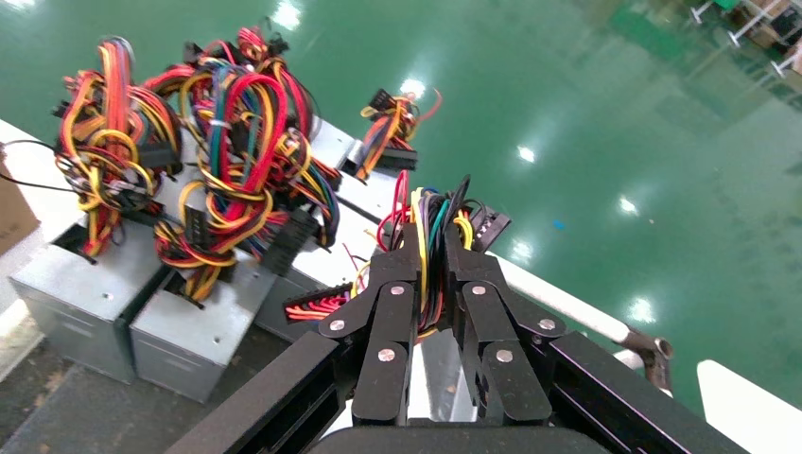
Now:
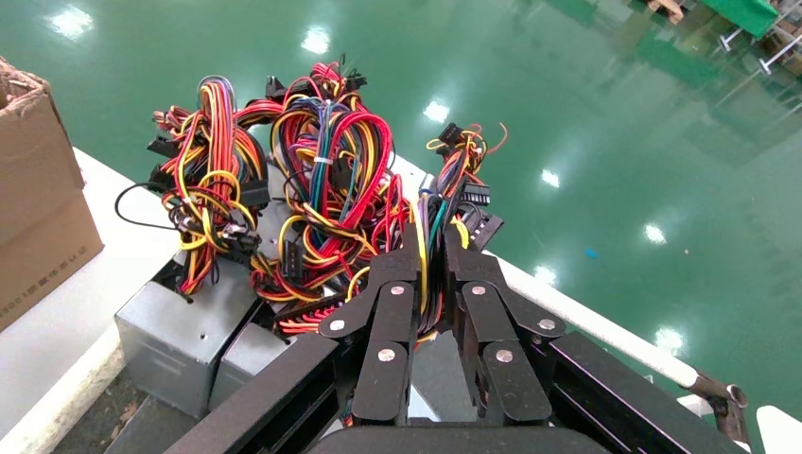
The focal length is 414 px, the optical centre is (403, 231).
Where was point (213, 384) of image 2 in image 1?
[132, 349]
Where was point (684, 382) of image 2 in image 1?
[616, 338]
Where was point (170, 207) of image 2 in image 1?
[65, 168]
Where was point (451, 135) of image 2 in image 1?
[382, 101]
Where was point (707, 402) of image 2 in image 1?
[638, 356]
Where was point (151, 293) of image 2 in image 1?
[52, 256]
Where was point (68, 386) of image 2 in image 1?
out of view
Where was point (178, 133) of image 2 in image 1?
[87, 98]
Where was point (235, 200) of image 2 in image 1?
[132, 161]
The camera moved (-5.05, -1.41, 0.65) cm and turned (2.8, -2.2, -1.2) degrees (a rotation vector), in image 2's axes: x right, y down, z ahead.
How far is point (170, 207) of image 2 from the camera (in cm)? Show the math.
In image 1: (65, 168)
Lens distortion: small
With the camera's turn undone = (65, 168) rotated by (-2.8, 2.2, 1.2) degrees = (94, 183)
Parallax in x = 94 - 170 = -76 px
Pixels from centre = 94 - 403 = -309 px
Depth = (focal length * move right - pixels from centre * move ahead) / parallax = (414 * (-5.05) - (-309) * 0.65) / (-76) = (-2090.7 - (-200.85)) / (-76) = -1889.85 / (-76) = 24.9 cm
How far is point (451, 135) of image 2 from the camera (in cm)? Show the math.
In image 1: (382, 101)
Lens distortion: small
With the camera's turn undone = (382, 101) rotated by (-2.8, 2.2, 1.2) degrees = (401, 123)
Parallax in x = 401 - 451 = -50 px
Pixels from centre = 401 - 403 = -2 px
Depth = (focal length * move right - pixels from centre * move ahead) / parallax = (414 * (-5.05) - (-2) * 0.65) / (-50) = (-2090.7 - (-1.3)) / (-50) = -2089.4 / (-50) = 41.8 cm
